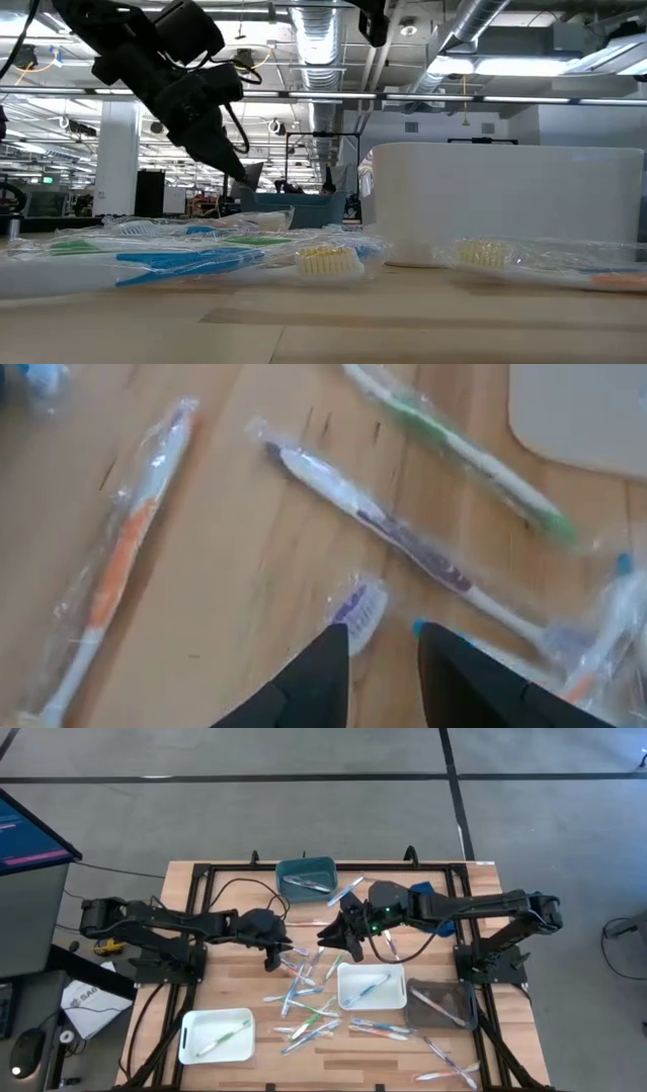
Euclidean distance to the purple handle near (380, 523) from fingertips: 0.11m.
